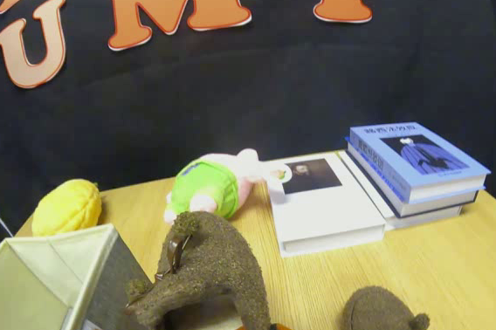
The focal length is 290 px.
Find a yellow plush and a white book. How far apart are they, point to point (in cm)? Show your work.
Yellow plush: pixel (67, 212), depth ≈ 44.8 cm
White book: pixel (327, 216), depth ≈ 41.7 cm
Gap across the image ≈ 46.3 cm
Depth gap = 44.8 - 41.7 = 3.1 cm
Distance = √(gap across the image² + depth gap²) = √(46.3² + 3.1²) = 46.4 cm
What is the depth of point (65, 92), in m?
0.577
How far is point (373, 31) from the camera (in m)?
0.561
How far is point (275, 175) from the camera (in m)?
0.429
